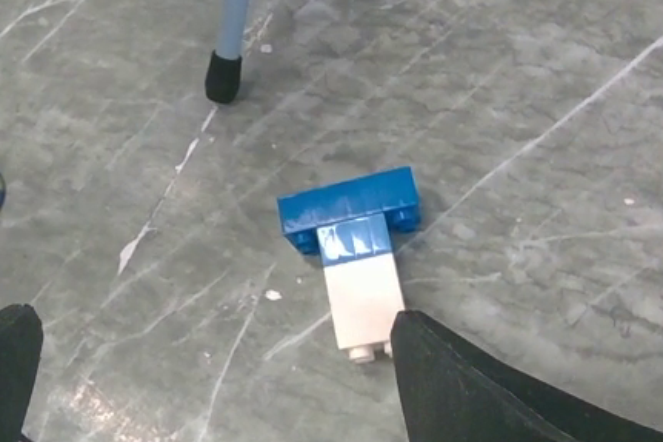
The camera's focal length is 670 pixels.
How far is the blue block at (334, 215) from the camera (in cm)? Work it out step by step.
Real size ≈ 6.3 cm
Edges: (282, 227), (417, 196)
Size in the image = √((417 − 282)² + (227 − 196)²) = 139 px
Distance from the camera = focal length × real size ÷ size in the image = 670 × 6.3 ÷ 139 = 30.4 cm
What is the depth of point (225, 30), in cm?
35.1
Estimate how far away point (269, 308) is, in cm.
34.2
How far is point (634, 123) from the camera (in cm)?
31.2
